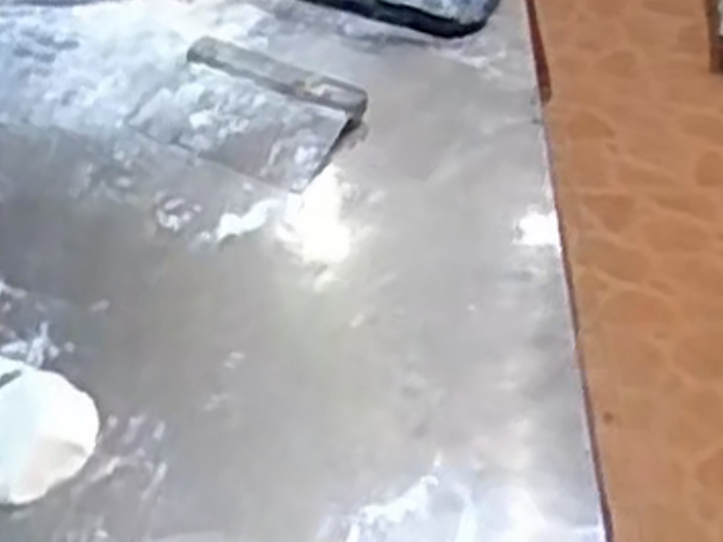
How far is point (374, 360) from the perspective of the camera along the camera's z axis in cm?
83.5

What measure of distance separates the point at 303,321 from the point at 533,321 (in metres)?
0.14

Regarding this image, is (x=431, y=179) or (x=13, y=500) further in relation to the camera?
(x=431, y=179)

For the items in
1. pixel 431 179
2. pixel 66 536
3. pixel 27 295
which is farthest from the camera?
pixel 431 179

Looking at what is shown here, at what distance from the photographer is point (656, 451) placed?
1839 millimetres

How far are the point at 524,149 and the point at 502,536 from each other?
0.34 meters

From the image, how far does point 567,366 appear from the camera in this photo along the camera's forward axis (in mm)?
832

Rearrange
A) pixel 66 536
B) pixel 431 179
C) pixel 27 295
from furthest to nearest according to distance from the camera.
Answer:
pixel 431 179, pixel 27 295, pixel 66 536

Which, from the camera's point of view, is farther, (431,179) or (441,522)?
(431,179)

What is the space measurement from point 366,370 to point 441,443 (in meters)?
0.07

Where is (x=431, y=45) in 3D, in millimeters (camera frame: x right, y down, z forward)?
(54, -173, 1065)

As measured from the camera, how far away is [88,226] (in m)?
0.91

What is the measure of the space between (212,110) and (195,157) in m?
0.05

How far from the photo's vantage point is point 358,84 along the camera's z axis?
1.01 metres

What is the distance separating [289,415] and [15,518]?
0.16m

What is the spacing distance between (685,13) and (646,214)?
48.8 cm

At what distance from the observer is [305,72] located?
1023 mm

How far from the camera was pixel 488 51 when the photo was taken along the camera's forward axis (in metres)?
1.08

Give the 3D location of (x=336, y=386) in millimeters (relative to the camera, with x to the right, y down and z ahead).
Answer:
(-15, 66, 817)

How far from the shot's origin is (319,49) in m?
1.05

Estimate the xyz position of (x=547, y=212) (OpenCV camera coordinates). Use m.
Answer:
(0.123, -0.039, 0.931)

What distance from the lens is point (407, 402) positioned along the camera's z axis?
81.5 cm

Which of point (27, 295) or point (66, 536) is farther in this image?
point (27, 295)
